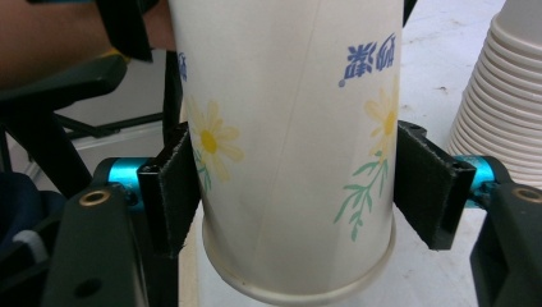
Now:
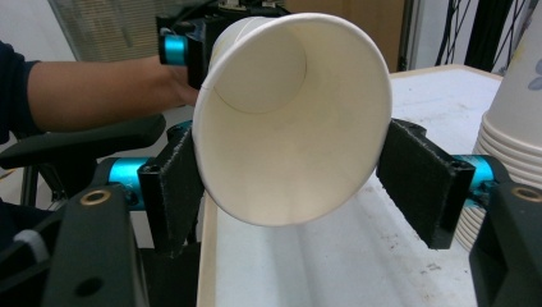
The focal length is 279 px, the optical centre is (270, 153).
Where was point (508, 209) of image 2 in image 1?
on the gripper
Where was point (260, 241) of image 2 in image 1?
hidden
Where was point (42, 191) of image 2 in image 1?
[17, 152]
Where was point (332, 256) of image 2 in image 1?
hidden
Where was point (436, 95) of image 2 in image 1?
[428, 12]
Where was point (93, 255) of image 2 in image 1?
on the gripper
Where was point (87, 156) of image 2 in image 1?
[41, 110]
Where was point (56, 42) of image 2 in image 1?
out of view
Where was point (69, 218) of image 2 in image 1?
on the gripper
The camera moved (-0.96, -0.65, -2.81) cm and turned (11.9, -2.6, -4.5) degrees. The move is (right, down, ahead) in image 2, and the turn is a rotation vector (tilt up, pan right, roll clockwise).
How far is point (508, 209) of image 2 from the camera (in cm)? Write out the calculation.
In image 1: it moves with the camera, so can't triangulate
Depth: about 6.2 cm
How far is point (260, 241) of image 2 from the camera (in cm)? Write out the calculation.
In image 1: hidden, so can't triangulate
Depth: about 24.6 cm
